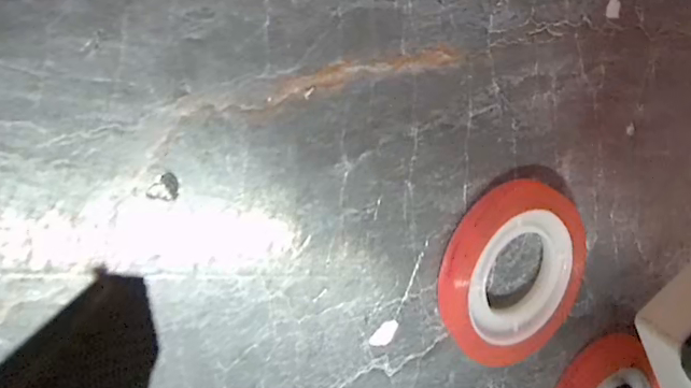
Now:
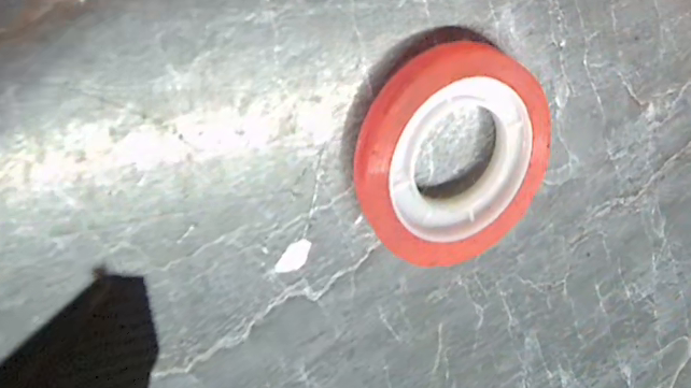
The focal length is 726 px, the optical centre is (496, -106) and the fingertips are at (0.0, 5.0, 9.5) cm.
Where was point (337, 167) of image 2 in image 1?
[430, 263]
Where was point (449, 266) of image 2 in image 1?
[490, 368]
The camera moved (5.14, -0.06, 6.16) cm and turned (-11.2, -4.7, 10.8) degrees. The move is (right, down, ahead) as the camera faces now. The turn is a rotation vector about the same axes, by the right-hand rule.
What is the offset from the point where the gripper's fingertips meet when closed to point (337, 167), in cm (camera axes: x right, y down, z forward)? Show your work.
Match in image 1: (430, 263)
Lens distortion: small
Without the rotation = (430, 263) rotated by (11.2, 4.7, -10.8) degrees = (545, 99)
Disparity in x = 545 − 337 = 208 px
Pixels from centre = 545 − 496 = 49 px
Depth = (focal length × move right − pixels from centre × move ahead) / disparity = (726 × 5.14 − 49 × 6.16) / 208 = (3731.64 − 301.84) / 208 = 3429.8 / 208 = 16.5 cm
Right of the camera ≈ -3.6 cm
Down from the camera ≈ 5.8 cm
From the fingertips = (right, down, depth) − fingertips = (-3.6, 5.8, 16.5) − (0.0, 5.0, 9.5) = (-3.6, 0.8, 7.0) cm
Between the fingers? no
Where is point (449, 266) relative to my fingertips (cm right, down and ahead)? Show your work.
Match in image 1: (490, 368)
Lens distortion: small
Without the rotation = (490, 368) rotated by (11.2, 4.7, -10.8) degrees = (616, 178)
Disparity in x = 616 − 449 = 167 px
Pixels from centre = 616 − 496 = 120 px
Depth = (focal length × move right − pixels from centre × move ahead) / disparity = (726 × 5.14 − 120 × 6.16) / 167 = (3731.64 − 739.2) / 167 = 2992.44 / 167 = 17.9 cm
Right of the camera ≈ -1.1 cm
Down from the camera ≈ 8.6 cm
From the fingertips = (right, down, depth) − fingertips = (-1.1, 8.6, 17.9) − (0.0, 5.0, 9.5) = (-1.1, 3.6, 8.4) cm
Between the fingers? no
